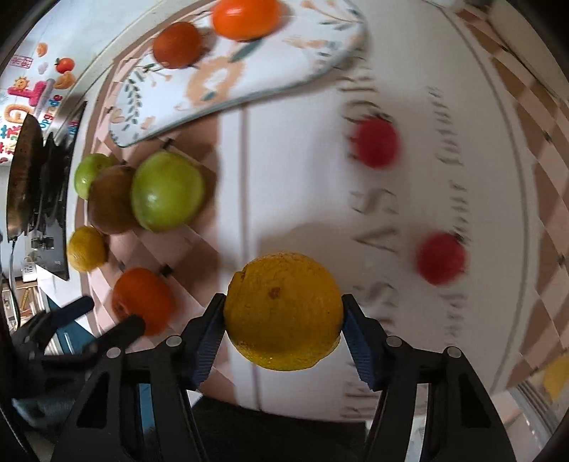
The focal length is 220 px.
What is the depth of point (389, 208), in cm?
12.7
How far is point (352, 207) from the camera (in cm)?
13.5
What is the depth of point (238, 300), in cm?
9.3
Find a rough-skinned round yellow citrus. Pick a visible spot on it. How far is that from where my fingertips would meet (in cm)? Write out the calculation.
Where the fingertips would meet: at (284, 301), depth ≈ 12.9 cm
Rough-skinned round yellow citrus: at (282, 310), depth ≈ 8.7 cm
Ahead = object depth - fingertip depth = 8.7 - 12.9 = -4.2 cm
Right of the fingertips ≈ -0.1 cm
Down from the fingertips ≈ -0.8 cm
Straight-line distance = sqrt(ahead^2 + right^2 + down^2) = sqrt((-4.2)^2 + (-0.1)^2 + (-0.8)^2) = 4.3 cm
